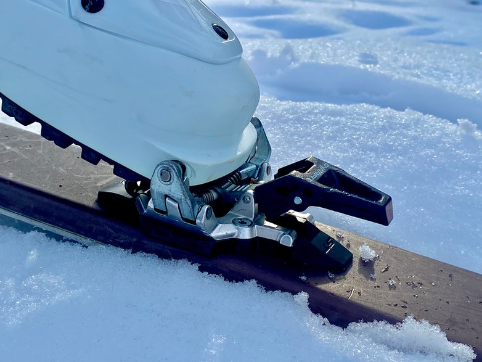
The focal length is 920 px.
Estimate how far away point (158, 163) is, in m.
0.37
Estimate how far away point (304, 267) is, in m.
0.39
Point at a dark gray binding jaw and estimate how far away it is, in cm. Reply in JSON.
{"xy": [259, 206], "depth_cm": 38.7}
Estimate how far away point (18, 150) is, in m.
0.46
